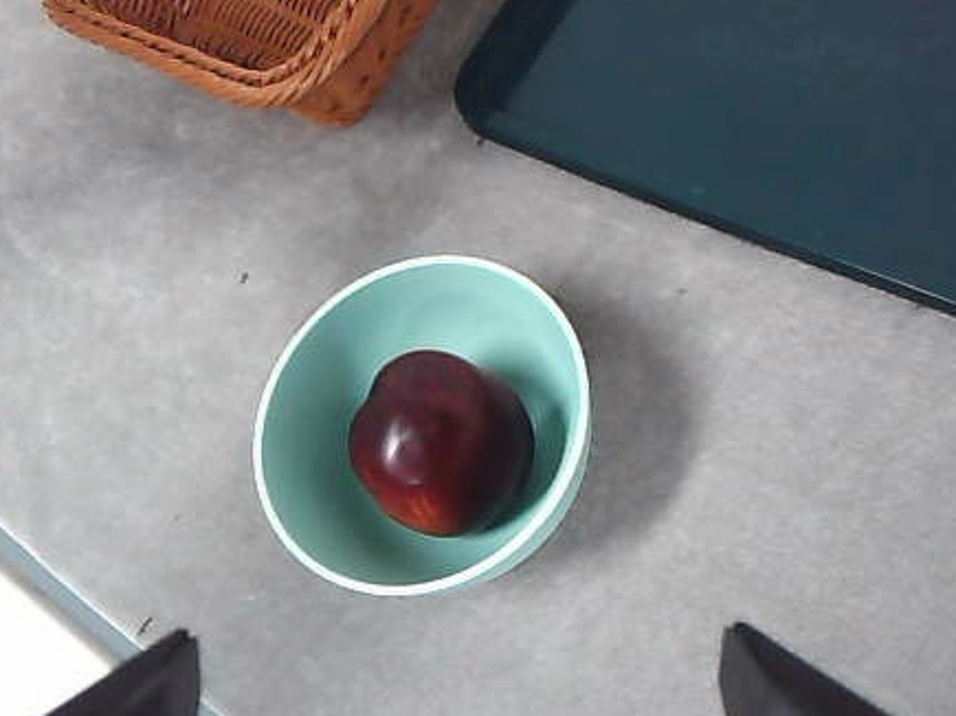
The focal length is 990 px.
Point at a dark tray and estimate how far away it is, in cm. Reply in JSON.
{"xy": [838, 95], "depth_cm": 37.0}
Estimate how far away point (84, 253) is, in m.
0.493
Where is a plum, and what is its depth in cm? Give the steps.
Pixel: (440, 440)
Endpoints: (363, 404), (521, 490)
Size in the image = √((521 − 363)² + (490 − 404)²) = 180 px
True size ≈ 6.3 cm
Depth = focal length × true size / size in the image = 990 × 6.3 / 180 = 34.6 cm
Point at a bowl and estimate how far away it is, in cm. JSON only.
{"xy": [315, 392], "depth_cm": 37.4}
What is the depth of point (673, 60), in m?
0.403
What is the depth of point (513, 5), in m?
0.444
